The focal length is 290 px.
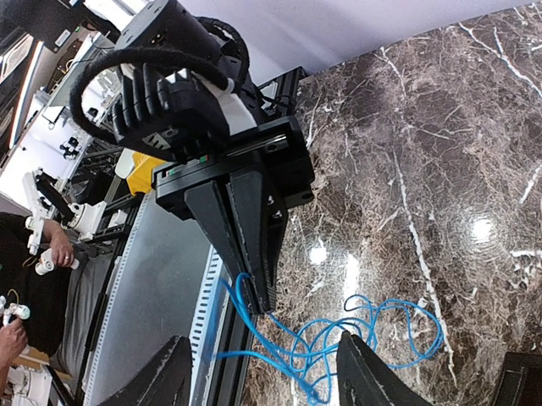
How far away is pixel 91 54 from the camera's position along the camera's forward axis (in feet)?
2.31

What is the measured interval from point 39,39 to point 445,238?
1.01m

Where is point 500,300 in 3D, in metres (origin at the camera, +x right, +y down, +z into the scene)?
(0.214, 0.087, 0.190)

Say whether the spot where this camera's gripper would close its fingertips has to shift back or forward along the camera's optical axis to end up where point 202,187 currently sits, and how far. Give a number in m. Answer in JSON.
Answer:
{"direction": "forward", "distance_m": 0.067}

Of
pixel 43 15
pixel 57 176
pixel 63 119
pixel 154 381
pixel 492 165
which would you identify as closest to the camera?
pixel 154 381

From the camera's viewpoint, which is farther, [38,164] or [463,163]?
[38,164]

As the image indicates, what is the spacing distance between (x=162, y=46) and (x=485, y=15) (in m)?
0.54

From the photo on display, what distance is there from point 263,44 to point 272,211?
51.9cm

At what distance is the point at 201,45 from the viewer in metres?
0.18

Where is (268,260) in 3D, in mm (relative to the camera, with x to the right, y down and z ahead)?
(4, 35, 173)

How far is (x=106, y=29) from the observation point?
1.753 feet

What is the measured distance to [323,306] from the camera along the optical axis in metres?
0.31

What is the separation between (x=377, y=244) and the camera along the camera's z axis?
30.4cm

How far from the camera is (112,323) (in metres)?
0.58

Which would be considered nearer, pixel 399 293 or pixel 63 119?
pixel 399 293

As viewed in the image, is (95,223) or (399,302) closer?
(399,302)

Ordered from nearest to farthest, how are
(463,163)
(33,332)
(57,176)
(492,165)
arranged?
(492,165) → (463,163) → (33,332) → (57,176)

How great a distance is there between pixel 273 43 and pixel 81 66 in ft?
1.99

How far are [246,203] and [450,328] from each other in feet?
0.73

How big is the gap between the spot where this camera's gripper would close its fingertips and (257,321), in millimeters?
280

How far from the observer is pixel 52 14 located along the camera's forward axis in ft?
1.81

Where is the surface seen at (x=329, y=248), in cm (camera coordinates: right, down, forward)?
(8.0, 5.4, 34.2)

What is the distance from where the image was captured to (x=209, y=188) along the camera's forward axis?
15.9 cm

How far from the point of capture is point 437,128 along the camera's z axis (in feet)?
1.04

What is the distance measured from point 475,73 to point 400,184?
0.21 meters

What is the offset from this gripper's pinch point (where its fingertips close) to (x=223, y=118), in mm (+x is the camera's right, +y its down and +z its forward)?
(-18, -90, 33)

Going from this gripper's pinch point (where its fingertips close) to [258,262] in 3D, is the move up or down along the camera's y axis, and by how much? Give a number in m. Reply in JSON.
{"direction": "up", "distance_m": 0.021}
